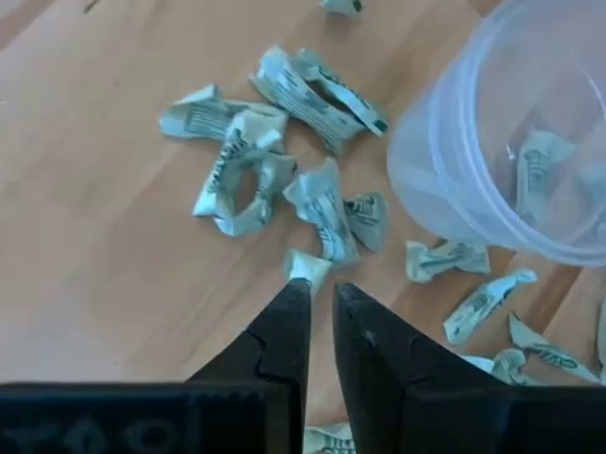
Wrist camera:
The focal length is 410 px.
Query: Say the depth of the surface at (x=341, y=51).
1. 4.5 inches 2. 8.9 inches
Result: 2. 8.9 inches
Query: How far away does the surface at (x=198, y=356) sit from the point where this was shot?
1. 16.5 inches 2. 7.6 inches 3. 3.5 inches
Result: 2. 7.6 inches
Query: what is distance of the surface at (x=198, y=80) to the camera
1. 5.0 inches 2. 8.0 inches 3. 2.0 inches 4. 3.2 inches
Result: 2. 8.0 inches
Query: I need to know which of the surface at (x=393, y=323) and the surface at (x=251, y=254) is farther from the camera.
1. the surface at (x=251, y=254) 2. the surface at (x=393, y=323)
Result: 1. the surface at (x=251, y=254)
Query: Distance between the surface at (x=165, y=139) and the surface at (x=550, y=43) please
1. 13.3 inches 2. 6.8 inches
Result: 2. 6.8 inches
